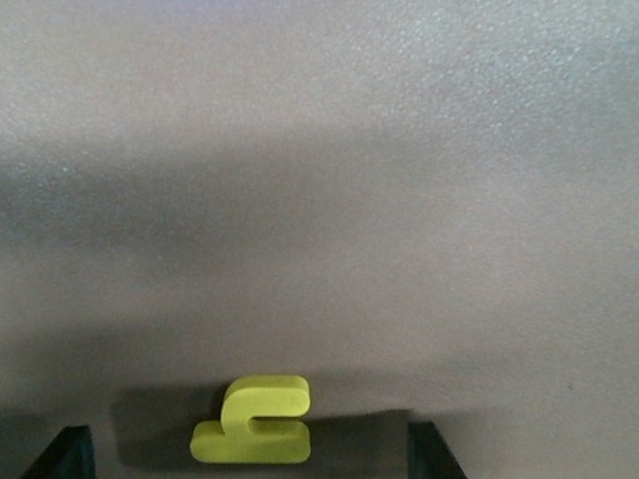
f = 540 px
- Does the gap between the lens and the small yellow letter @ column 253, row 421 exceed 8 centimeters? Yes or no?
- Yes
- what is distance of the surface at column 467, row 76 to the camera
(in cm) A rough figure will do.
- 13 centimeters
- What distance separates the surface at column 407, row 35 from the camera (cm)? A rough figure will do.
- 13 centimeters
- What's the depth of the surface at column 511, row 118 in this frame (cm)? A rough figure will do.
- 14 centimeters
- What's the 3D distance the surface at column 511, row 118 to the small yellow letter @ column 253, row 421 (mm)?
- 105 millimeters
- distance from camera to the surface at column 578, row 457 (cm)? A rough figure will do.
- 16 centimeters
